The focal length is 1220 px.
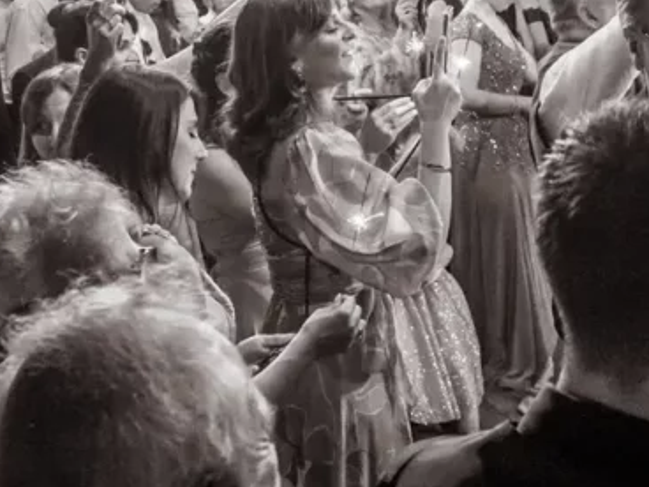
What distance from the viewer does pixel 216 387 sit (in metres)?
1.17

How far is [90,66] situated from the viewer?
4.47m

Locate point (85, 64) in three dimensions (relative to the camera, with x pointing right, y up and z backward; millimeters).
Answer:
(-897, 670, -4476)

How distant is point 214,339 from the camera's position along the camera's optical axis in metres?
1.22

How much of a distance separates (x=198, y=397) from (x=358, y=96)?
2252 millimetres

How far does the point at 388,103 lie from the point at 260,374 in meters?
2.38

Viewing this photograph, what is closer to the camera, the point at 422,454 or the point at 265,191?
the point at 422,454

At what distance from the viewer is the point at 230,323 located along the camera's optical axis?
2.33 metres

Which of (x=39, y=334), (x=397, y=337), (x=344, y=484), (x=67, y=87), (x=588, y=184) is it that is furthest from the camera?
(x=67, y=87)

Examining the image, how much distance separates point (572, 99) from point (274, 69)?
38.6 inches

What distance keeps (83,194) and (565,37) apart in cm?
312

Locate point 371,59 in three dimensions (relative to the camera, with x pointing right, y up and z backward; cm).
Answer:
(20, 79, -518)

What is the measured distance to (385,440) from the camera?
3033 millimetres

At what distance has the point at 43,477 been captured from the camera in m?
1.10

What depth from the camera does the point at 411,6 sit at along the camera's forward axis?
6425mm

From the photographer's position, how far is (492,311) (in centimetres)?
526

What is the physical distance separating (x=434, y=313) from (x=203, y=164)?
97cm

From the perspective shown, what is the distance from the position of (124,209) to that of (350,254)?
91 cm

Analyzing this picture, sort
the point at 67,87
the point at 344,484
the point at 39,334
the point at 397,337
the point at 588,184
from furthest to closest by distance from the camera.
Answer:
the point at 67,87
the point at 397,337
the point at 344,484
the point at 588,184
the point at 39,334

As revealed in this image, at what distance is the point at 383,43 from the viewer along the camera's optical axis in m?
5.57

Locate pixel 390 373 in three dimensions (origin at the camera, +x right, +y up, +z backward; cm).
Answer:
(17, -33, -315)

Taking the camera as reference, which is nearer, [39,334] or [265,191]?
[39,334]

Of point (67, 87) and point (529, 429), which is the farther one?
point (67, 87)
